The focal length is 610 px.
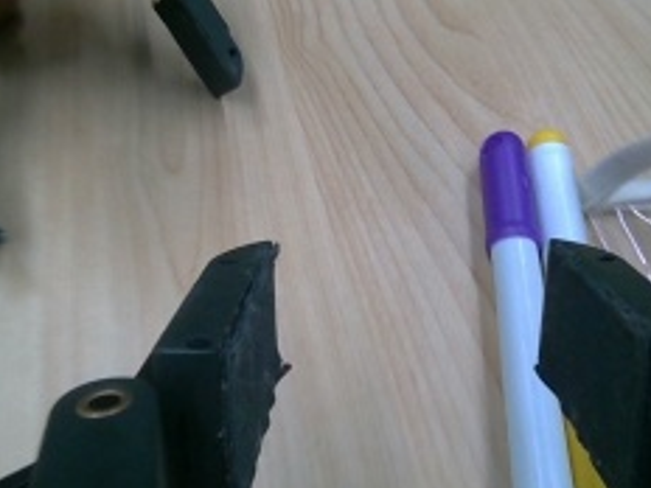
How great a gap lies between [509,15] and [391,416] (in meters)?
0.189

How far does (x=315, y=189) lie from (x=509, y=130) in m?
0.079

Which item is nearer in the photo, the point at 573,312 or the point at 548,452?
the point at 573,312

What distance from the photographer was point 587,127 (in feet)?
0.751

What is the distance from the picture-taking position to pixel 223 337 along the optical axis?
74 millimetres

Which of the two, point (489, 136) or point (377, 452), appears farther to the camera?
point (489, 136)

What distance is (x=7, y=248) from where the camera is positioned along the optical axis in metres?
0.199

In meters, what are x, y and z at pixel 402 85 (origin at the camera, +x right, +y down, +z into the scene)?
(0.031, -0.063, 0.241)

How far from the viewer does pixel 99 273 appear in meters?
0.194

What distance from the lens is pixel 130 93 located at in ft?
0.779

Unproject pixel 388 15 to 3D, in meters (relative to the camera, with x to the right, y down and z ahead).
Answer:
(0.028, -0.100, 0.265)

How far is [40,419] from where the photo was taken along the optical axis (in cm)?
16.9

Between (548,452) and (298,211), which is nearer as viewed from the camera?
(548,452)

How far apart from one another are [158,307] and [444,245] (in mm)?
93

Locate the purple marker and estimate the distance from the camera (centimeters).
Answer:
[520,329], 16.8 centimeters

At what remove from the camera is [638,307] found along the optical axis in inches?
3.01

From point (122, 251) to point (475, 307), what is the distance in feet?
0.372

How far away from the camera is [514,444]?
0.154 m
